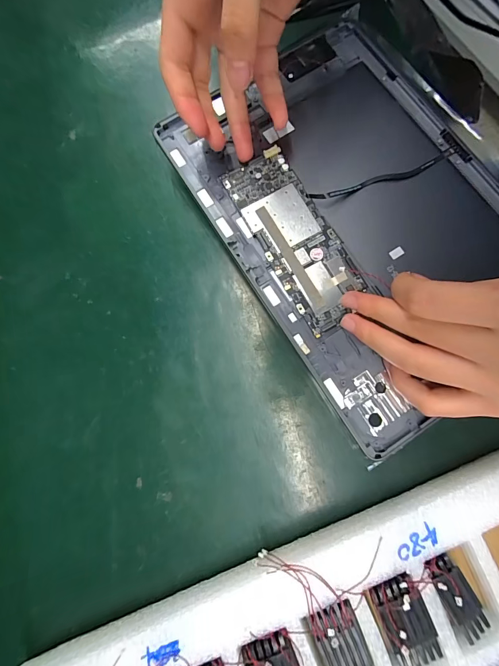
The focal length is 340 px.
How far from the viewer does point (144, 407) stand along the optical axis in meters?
0.232

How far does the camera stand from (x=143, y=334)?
23.8cm

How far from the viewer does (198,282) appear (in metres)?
0.238

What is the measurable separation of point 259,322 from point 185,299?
54 millimetres

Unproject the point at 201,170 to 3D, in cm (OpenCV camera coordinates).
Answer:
(-3.1, -11.2, 22.2)

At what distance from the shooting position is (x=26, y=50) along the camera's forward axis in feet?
0.908

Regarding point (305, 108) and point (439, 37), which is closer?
point (305, 108)

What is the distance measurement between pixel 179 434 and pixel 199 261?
0.116 m

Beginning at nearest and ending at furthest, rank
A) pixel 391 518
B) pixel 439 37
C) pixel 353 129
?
pixel 391 518 → pixel 353 129 → pixel 439 37

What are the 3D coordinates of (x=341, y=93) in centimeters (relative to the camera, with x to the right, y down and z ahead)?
(6.6, -17.2, 22.3)

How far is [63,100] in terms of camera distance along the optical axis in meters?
0.266

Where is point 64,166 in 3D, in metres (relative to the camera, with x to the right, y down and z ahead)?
(-0.140, -0.130, 0.259)

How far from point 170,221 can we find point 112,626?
0.246m

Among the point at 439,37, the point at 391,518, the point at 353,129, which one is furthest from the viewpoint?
the point at 439,37

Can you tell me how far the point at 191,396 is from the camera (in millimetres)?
230

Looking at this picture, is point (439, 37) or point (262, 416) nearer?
point (262, 416)

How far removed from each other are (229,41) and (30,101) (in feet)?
0.697

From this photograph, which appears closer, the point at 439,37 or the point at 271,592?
the point at 271,592

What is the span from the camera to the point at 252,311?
0.233 meters

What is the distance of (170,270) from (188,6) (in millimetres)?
146

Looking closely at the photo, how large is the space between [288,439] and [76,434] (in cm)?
13.8

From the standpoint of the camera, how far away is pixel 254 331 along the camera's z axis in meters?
0.231

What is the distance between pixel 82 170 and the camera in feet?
0.843
